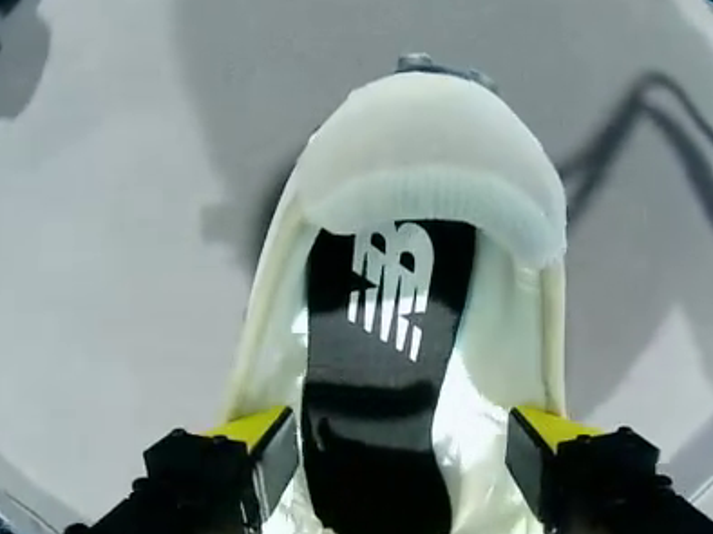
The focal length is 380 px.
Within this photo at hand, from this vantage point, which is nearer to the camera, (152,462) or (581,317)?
(152,462)

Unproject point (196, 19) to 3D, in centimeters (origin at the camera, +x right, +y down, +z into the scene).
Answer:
(-8.5, -12.3, 15.2)

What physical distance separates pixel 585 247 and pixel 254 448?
0.569ft

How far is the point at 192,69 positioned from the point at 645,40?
24.0 centimetres

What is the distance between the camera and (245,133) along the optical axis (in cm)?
16.5

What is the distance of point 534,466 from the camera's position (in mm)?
76

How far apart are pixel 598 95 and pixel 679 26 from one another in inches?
3.66

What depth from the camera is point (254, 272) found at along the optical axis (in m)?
0.180

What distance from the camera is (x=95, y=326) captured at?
193mm

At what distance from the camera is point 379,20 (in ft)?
0.493

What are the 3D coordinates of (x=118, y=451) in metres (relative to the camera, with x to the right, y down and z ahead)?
(-0.177, 0.130, 0.215)

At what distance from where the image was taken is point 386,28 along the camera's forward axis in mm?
151

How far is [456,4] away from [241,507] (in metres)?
0.204

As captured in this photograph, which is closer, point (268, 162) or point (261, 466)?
point (261, 466)

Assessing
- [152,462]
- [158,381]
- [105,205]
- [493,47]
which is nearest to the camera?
[152,462]

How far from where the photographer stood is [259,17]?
0.152 m

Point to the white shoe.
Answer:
[433, 192]

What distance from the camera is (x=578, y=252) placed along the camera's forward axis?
0.170 meters
